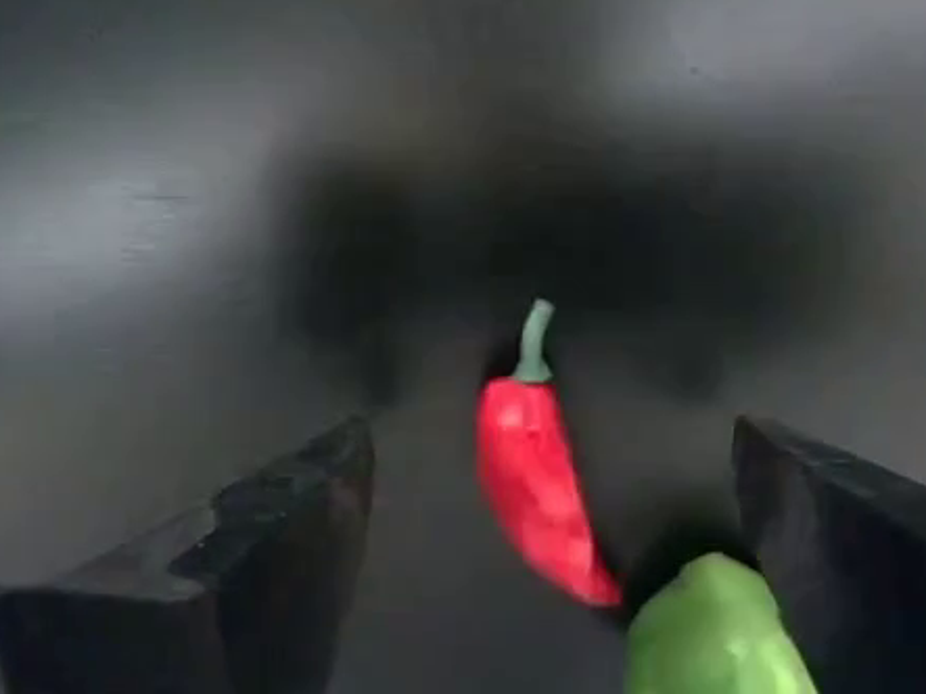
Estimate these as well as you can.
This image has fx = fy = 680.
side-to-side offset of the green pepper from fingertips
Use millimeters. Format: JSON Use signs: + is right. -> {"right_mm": 26}
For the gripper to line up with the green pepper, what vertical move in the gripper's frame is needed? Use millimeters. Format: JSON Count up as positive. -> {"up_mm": -35}
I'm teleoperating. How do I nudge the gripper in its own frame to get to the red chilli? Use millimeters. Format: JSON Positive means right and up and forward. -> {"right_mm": -4, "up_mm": -10, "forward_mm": 6}
